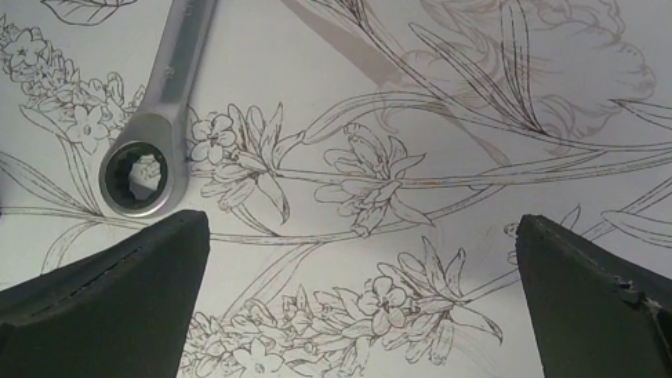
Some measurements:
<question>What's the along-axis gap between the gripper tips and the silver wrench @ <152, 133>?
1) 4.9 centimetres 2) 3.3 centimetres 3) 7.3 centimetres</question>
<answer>3</answer>
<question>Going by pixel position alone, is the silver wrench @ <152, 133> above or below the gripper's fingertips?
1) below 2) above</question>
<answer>2</answer>
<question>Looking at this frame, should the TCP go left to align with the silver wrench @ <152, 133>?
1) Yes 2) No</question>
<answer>1</answer>
